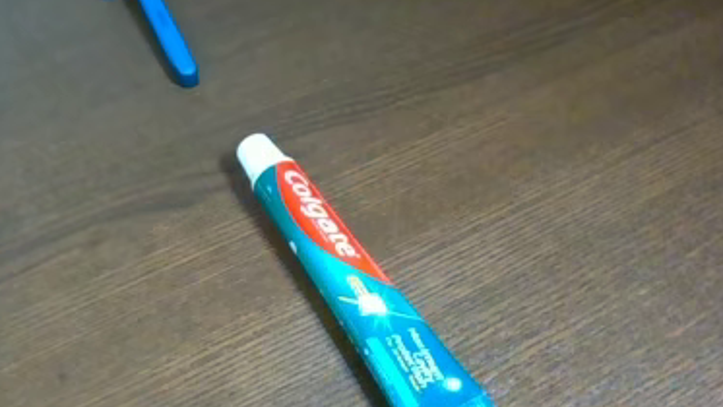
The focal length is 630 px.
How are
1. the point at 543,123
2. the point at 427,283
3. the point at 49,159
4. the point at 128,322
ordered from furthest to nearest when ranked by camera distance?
the point at 543,123 → the point at 49,159 → the point at 427,283 → the point at 128,322

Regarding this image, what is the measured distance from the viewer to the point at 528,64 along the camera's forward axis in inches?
13.70

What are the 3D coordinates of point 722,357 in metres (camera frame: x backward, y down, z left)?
(-0.243, 0.055, -0.126)

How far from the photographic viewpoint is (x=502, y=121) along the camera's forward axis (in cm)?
31.9

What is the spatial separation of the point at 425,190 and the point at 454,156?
0.027 meters

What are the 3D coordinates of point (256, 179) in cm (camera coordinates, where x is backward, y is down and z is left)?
(-26.3, -1.0, 4.5)

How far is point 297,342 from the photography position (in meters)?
0.231

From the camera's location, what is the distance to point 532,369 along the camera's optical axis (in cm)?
23.3

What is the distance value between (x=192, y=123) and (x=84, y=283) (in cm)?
10.1

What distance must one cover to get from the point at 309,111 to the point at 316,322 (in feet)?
0.394

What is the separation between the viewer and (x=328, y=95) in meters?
0.324

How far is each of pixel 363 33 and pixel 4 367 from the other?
25.0 cm

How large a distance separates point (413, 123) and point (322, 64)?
62 millimetres

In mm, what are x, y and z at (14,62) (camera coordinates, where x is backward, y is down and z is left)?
(-330, -80, 194)

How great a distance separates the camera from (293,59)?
0.342m

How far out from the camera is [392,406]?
0.211m

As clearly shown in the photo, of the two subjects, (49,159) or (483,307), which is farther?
(49,159)

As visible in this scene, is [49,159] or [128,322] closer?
[128,322]

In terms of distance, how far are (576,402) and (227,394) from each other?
0.395 feet

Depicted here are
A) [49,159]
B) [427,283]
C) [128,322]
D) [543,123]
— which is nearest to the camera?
[128,322]

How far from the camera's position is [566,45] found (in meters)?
0.361

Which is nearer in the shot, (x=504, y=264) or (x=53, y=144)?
(x=504, y=264)

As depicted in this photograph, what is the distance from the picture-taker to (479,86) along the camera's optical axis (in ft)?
1.097
